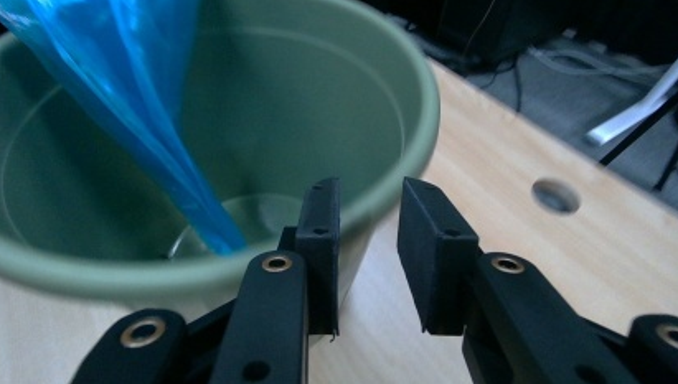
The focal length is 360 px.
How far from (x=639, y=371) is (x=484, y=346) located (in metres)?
0.022

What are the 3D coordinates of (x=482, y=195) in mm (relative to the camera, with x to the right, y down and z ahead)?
(154, 4, 387)

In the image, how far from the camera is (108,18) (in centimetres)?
15.2

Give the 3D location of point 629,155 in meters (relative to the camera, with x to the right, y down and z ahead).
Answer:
(1.103, -0.138, 1.365)

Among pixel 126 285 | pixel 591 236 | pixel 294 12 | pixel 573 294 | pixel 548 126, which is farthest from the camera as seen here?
pixel 548 126

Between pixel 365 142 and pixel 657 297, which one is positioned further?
pixel 657 297

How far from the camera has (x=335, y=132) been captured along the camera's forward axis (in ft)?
0.852

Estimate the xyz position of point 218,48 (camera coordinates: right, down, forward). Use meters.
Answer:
(-0.086, -0.102, 0.254)

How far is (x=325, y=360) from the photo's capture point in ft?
0.894

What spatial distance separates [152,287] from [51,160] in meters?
0.154

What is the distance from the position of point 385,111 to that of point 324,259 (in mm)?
157

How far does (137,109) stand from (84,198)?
0.091 meters

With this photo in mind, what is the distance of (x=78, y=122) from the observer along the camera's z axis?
0.207 metres

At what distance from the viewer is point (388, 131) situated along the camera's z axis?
0.685ft

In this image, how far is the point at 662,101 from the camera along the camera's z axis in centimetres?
146.9

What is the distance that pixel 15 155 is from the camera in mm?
170

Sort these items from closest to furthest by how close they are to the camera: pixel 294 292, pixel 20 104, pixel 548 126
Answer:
pixel 294 292 → pixel 20 104 → pixel 548 126

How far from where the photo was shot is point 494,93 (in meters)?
1.572

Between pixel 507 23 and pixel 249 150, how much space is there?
59.92 inches

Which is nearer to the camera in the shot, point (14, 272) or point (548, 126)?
point (14, 272)

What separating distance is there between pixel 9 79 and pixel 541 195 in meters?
0.447

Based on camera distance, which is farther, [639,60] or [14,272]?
[639,60]

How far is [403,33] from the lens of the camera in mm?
196
